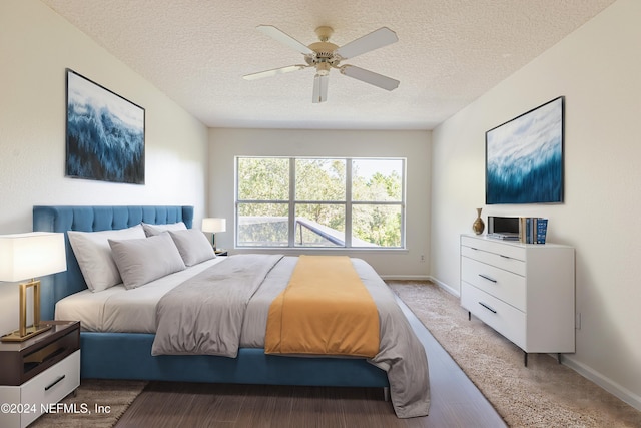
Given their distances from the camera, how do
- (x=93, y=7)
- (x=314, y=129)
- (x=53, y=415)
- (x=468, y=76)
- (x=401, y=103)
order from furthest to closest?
(x=314, y=129) → (x=401, y=103) → (x=468, y=76) → (x=93, y=7) → (x=53, y=415)

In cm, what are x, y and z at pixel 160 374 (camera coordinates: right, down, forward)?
(-101, 101, 202)

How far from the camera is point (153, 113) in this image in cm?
351

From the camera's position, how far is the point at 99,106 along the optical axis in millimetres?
2629

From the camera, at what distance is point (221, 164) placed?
17.4ft

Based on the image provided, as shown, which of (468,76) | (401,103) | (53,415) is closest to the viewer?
(53,415)

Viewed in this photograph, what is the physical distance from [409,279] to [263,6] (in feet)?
14.6

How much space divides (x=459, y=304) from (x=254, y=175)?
3651 mm

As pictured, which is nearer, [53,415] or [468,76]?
[53,415]

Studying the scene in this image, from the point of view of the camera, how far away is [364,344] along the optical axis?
1882mm

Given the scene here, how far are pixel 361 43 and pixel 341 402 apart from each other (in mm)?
2234

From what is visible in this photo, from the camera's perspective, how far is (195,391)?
2.08 m

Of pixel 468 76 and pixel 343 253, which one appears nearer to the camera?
pixel 468 76

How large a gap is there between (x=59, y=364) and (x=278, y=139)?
4126mm

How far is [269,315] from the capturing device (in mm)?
1952

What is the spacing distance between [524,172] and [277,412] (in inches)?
112

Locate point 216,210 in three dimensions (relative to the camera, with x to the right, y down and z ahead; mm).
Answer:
(-1723, -50, 5312)

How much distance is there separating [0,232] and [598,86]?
3.90 metres

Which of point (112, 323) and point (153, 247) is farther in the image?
point (153, 247)

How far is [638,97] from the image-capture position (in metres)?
1.91

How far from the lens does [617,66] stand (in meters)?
2.04

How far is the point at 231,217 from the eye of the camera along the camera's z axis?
5.34 metres

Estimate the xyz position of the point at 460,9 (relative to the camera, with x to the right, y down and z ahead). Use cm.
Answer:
(92, -135, 211)
